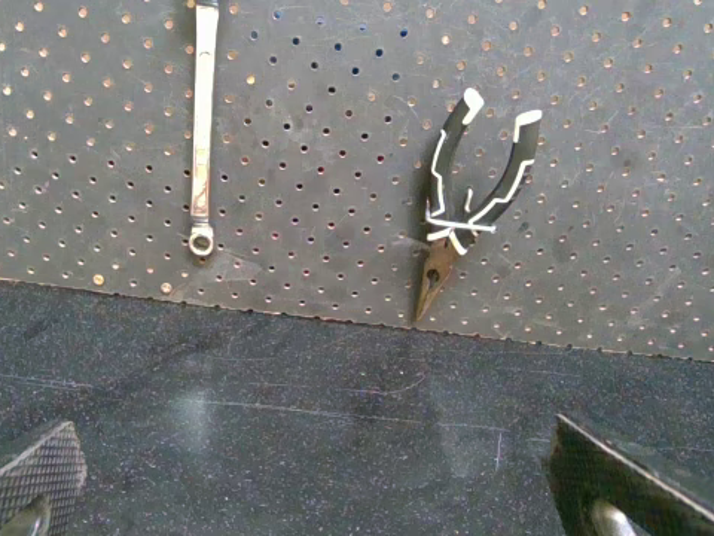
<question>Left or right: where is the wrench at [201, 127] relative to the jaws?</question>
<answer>Left.</answer>
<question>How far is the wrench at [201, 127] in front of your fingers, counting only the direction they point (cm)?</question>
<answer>24.9 cm.</answer>
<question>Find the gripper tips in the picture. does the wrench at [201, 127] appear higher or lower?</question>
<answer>Higher.</answer>
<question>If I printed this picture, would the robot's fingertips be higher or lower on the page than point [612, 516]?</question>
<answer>Higher.</answer>
